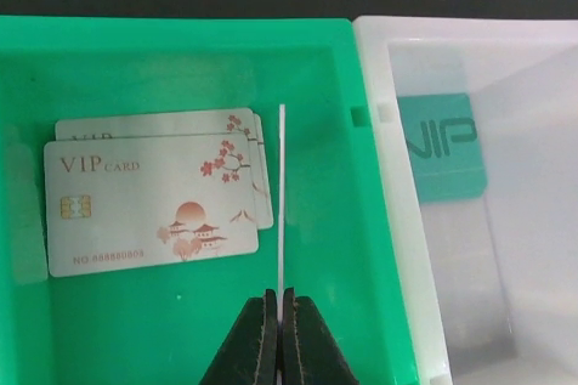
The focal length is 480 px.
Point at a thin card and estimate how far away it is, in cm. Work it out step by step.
Position in the image: (158, 201)
Endpoints: (47, 210), (251, 188)
Apparent size = sqrt((251 - 47)^2 + (210 - 188)^2) = 205 px
Real size: about 8.5 cm
Distance from the camera = focal length * real size / apparent size = 480 * 8.5 / 205 = 19.9 cm
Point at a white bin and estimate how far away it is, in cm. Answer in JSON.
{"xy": [538, 262], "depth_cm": 23.4}
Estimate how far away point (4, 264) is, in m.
0.12
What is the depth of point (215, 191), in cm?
21.1
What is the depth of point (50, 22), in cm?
13.0
